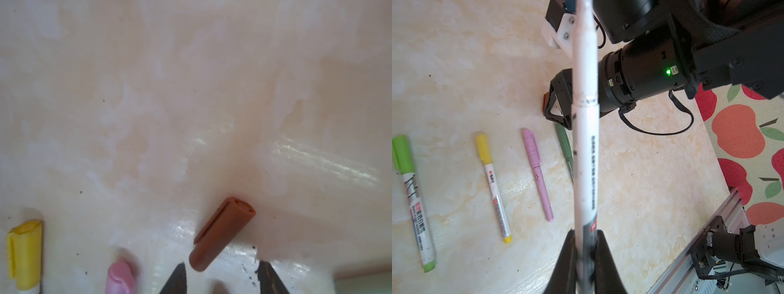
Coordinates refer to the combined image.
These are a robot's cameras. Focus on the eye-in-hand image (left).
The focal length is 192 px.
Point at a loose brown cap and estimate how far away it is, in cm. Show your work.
Location: (223, 232)
Opposite edges: (207, 222), (228, 243)
Size in pixels = sqrt((228 - 207)**2 + (243 - 222)**2) = 30 px
Actual size ~ 1.5 cm
Depth = focal length * actual size / size in pixels = 192 * 1.5 / 30 = 9.6 cm
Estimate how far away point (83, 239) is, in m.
0.117
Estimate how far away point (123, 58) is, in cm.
9.0
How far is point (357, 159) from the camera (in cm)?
8.5
